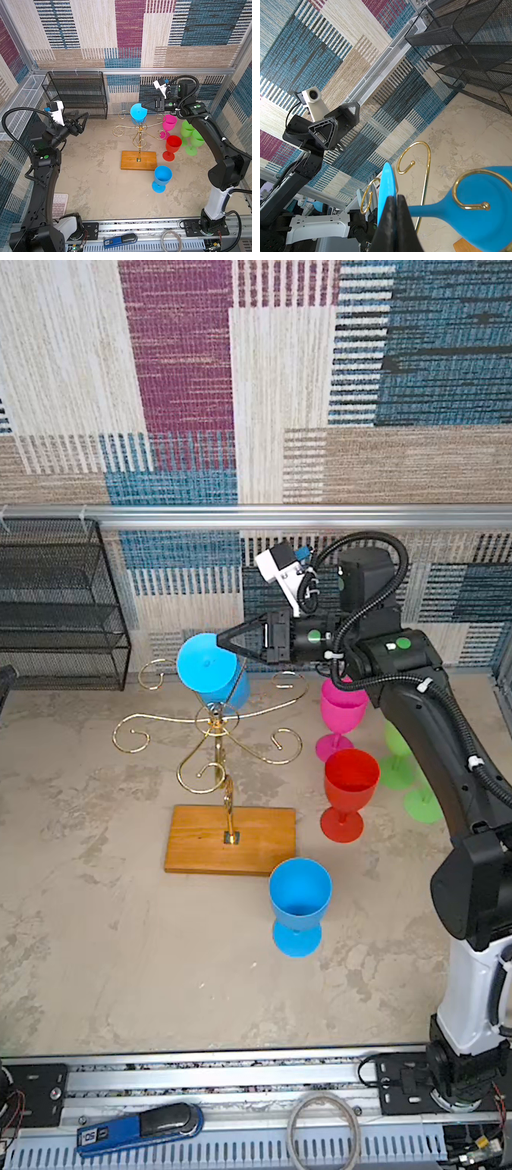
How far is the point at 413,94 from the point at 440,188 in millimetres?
441

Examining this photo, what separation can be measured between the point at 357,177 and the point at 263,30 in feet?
2.516

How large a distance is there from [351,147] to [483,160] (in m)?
0.628

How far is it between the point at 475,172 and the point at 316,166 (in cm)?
42.3

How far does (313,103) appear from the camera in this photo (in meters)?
0.369

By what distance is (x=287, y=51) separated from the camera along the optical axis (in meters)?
0.583

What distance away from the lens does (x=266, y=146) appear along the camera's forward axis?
0.724 m

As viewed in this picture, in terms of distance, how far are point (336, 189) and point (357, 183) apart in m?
0.132

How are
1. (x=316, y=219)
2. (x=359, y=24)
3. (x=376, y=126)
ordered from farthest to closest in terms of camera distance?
(x=376, y=126) → (x=359, y=24) → (x=316, y=219)

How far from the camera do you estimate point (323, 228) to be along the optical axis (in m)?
0.521

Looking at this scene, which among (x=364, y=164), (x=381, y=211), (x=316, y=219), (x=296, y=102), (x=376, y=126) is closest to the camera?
(x=381, y=211)

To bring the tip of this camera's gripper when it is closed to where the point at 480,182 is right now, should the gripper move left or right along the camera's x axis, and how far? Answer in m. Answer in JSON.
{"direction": "right", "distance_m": 0.083}

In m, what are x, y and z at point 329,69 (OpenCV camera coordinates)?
(-0.244, -0.231, 0.632)

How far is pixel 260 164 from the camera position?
756 mm

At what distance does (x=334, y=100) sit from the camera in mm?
689

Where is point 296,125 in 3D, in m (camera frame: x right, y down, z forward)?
(-0.244, -0.003, 0.408)

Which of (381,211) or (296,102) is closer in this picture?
(381,211)

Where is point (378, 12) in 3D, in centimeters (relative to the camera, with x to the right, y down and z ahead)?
(-2.9, -43.5, 57.7)

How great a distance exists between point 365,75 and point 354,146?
1.208 feet

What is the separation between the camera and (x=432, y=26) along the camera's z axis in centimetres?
53.1

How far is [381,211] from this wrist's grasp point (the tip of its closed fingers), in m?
0.019

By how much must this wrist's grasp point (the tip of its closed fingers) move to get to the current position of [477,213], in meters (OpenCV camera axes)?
(0.069, 0.017, 0.016)

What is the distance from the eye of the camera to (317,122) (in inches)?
12.78

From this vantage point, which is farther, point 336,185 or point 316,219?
point 336,185

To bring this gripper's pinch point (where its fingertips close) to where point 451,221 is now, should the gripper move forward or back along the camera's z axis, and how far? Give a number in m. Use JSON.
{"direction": "forward", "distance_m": 0.022}

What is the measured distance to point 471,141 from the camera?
0.507 metres

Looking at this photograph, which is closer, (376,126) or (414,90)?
(414,90)
